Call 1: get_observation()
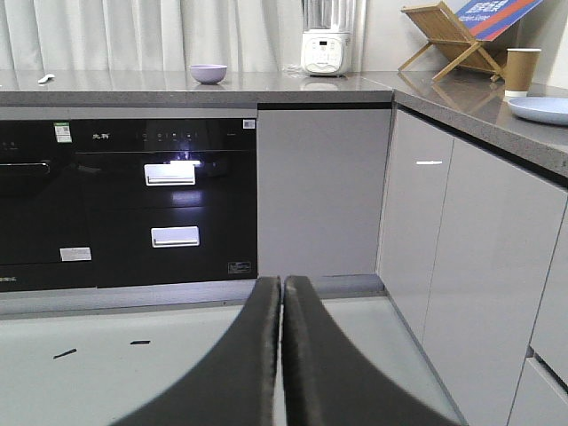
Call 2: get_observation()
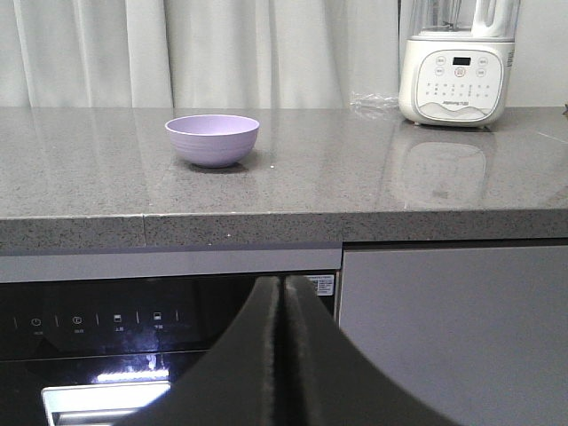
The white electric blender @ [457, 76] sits 0.8 meters from the camera.
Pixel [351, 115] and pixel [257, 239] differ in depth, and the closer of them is pixel [257, 239].
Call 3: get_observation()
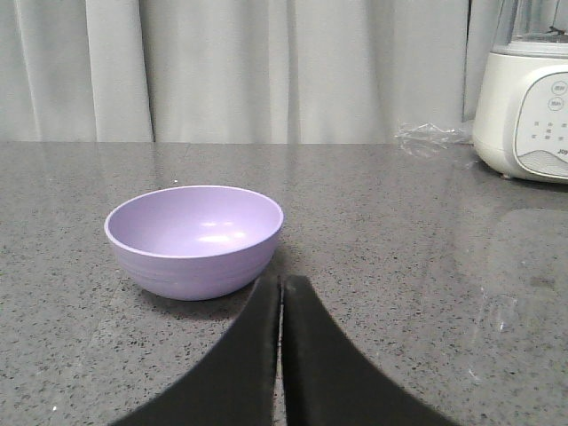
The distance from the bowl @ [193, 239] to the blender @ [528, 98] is 0.4 meters.
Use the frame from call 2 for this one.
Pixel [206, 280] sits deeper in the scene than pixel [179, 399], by 0.5 meters.
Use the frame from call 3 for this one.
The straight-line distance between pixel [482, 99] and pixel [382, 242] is 0.3 meters.
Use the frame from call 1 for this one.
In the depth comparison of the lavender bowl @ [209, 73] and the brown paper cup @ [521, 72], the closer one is the brown paper cup.
